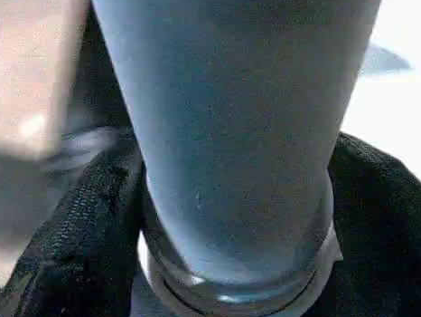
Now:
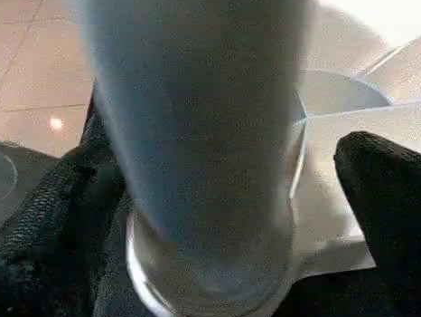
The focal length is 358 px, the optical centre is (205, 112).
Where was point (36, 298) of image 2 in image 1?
on the gripper
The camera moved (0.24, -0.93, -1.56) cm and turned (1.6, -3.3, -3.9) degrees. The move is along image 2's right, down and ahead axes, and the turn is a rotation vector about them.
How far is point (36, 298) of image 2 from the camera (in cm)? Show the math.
Same point in image 1: it moves with the camera, so can't triangulate
Depth by eye ≈ 5.7 cm
